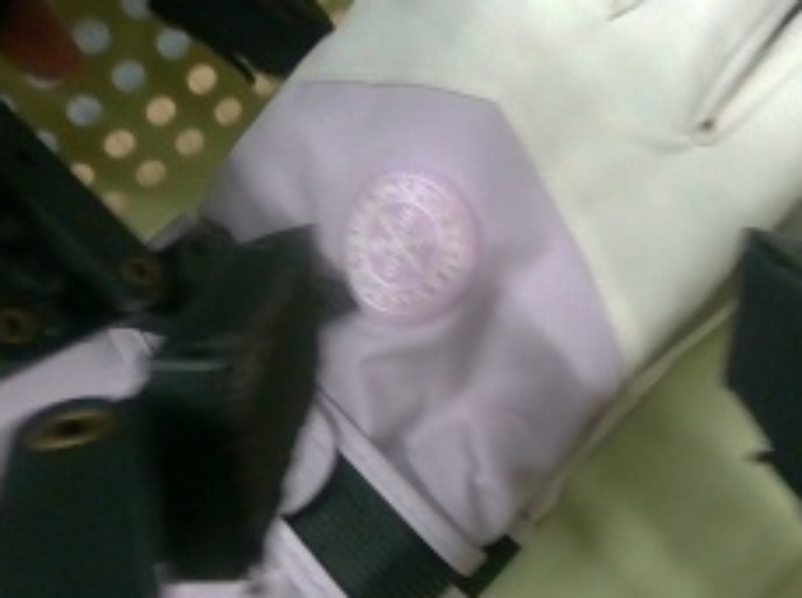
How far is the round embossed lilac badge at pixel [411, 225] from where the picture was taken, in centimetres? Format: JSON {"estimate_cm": 14}
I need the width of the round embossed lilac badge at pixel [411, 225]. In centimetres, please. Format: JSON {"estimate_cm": 2}
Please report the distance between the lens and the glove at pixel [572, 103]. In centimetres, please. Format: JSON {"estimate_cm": 14}
